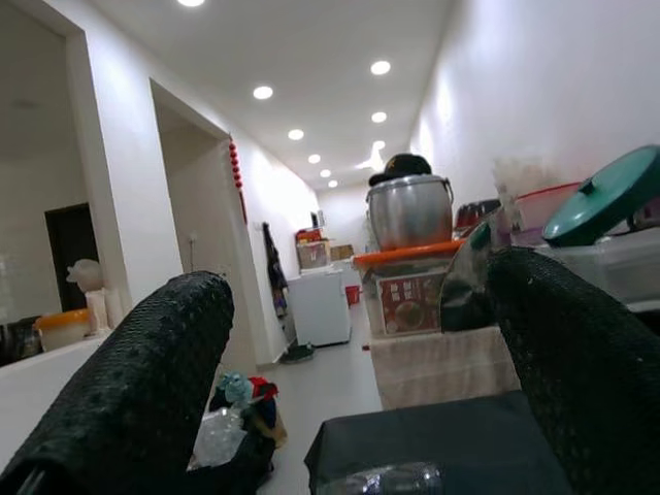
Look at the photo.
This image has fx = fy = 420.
- point (211, 274) observed depth: 10 cm
- distance point (591, 368) to point (98, 373): 8 cm
- point (560, 405) or point (340, 420) nearer camera: point (560, 405)
